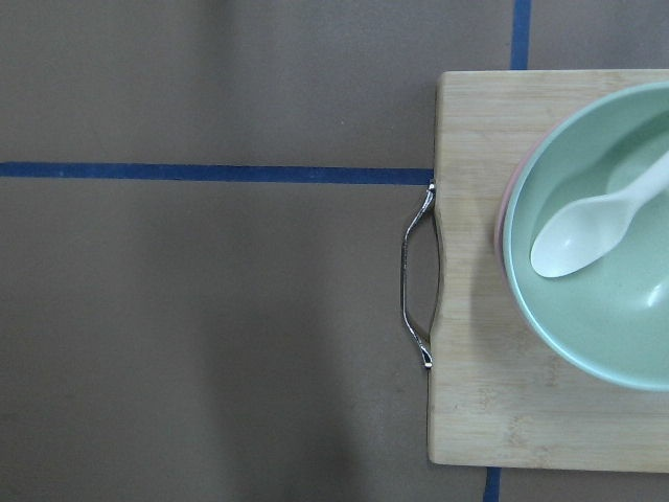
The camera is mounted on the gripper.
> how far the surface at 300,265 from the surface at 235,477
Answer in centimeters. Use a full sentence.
The real-world distance between the surface at 300,265 and the surface at 235,477 is approximately 15.3 centimeters.
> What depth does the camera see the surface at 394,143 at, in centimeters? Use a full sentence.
The scene depth at the surface at 394,143 is 30.0 centimeters.
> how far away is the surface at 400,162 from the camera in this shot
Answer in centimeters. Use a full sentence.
From the viewpoint of this photo, the surface at 400,162 is 30.1 centimeters away.
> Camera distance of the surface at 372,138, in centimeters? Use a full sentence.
Relative to the camera, the surface at 372,138 sits at a depth of 30.1 centimeters.
